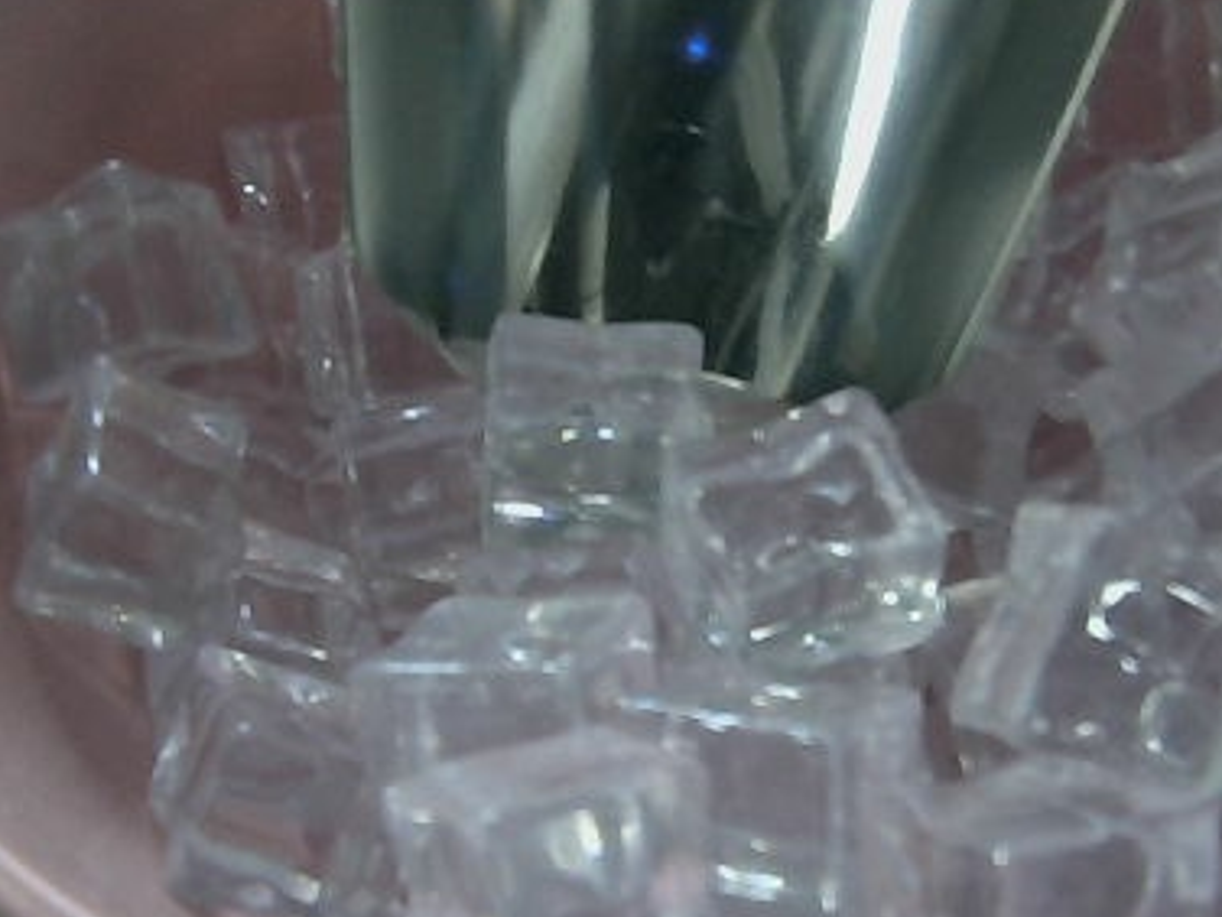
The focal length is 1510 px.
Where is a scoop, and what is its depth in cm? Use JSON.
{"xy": [732, 66], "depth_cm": 12.1}
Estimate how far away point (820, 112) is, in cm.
12.3
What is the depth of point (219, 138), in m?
0.208
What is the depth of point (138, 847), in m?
0.153
